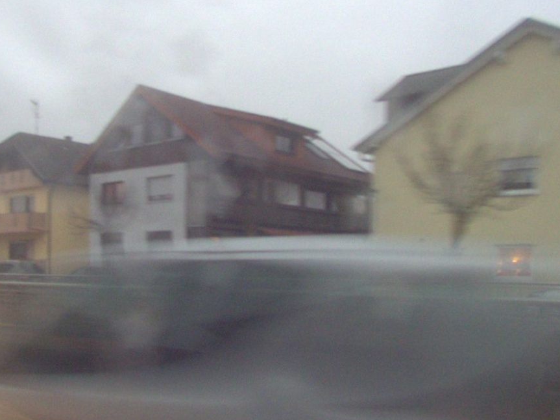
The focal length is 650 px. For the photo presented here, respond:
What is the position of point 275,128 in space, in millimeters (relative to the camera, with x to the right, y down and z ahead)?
(-367, -4031, 33786)

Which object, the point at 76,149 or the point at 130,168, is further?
the point at 76,149

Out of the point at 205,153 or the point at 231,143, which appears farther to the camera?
the point at 231,143

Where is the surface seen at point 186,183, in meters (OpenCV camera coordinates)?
(-4.56, -1.25, 31.15)

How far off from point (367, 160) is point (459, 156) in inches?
141

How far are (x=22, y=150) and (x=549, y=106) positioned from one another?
99.5 ft

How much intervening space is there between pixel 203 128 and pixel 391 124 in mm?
11111

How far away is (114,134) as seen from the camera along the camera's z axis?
1342 inches

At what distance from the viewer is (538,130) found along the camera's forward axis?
75.2 ft

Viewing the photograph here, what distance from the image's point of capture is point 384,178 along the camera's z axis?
25.6 meters

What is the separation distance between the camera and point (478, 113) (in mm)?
23955

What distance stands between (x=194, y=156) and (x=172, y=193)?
2354 mm

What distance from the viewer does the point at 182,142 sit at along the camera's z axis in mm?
37739

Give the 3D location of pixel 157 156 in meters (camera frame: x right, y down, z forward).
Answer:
(-6.24, -2.65, 32.31)

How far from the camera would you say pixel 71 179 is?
3975 centimetres

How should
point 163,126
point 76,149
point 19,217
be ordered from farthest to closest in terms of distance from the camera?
point 76,149
point 19,217
point 163,126

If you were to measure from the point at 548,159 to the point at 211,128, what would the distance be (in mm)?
16920

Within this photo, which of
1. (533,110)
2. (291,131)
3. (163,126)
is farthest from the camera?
(291,131)

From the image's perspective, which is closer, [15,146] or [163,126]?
[163,126]

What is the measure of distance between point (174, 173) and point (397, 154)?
1130 centimetres

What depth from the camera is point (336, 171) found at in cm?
4053

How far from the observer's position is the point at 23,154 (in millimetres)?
39354

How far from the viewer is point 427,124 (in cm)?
2493
